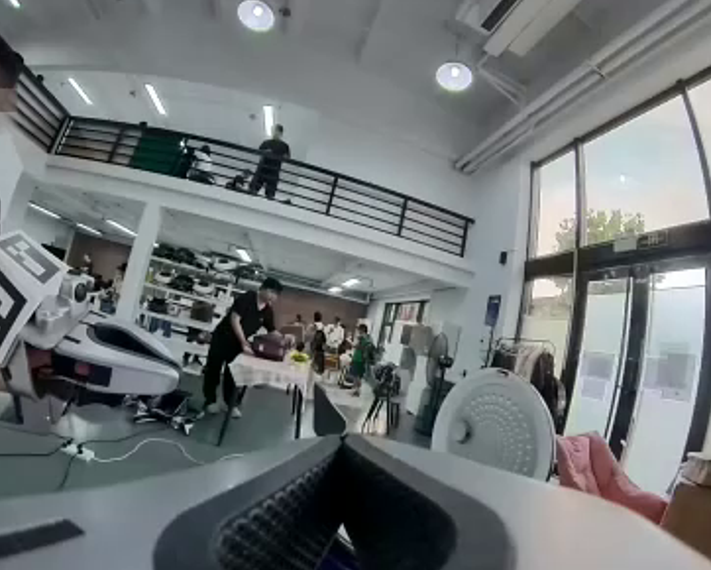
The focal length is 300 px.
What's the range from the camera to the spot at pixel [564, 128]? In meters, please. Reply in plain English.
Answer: Around 3.1 meters.
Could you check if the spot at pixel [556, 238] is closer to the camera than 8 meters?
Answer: Yes.
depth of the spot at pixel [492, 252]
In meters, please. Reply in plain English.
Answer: I'd say 4.1 meters.
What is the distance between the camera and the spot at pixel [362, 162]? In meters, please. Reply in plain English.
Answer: 4.4 meters or so.
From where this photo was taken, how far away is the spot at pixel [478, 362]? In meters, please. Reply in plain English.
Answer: The spot at pixel [478, 362] sits about 3.8 meters away.
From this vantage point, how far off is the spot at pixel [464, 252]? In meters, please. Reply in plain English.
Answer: Depth: 4.6 meters.
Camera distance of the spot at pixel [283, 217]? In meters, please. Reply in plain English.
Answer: It's roughly 3.8 meters from the lens.
